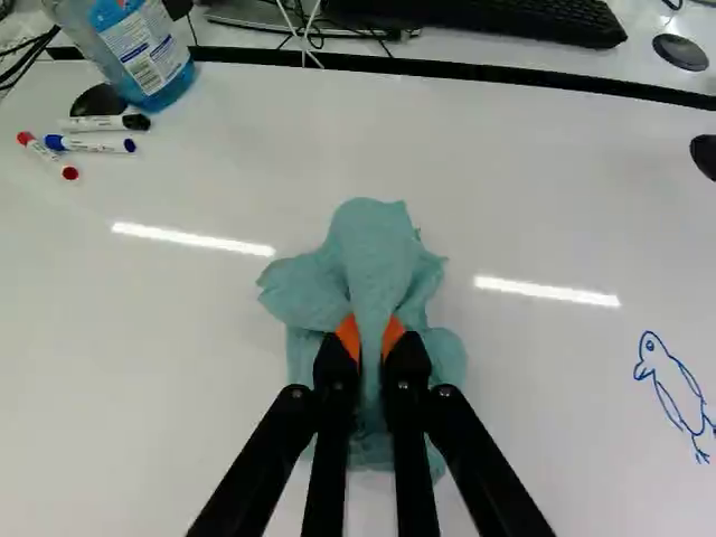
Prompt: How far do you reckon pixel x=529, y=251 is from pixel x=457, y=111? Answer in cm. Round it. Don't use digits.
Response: twenty-one centimetres

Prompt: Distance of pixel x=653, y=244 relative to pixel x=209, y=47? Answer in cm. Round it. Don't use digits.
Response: sixty-three centimetres

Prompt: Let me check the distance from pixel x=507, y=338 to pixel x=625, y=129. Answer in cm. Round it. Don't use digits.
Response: thirty-three centimetres

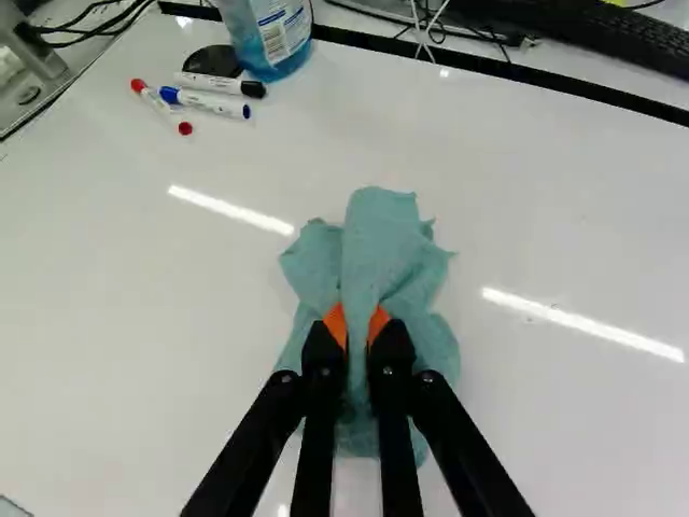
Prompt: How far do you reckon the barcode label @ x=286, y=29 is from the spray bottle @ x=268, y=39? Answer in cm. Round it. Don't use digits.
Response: three centimetres

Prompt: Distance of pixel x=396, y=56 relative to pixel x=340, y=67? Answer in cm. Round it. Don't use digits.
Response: eight centimetres

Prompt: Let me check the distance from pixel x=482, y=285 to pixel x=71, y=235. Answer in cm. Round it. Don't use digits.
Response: forty-two centimetres

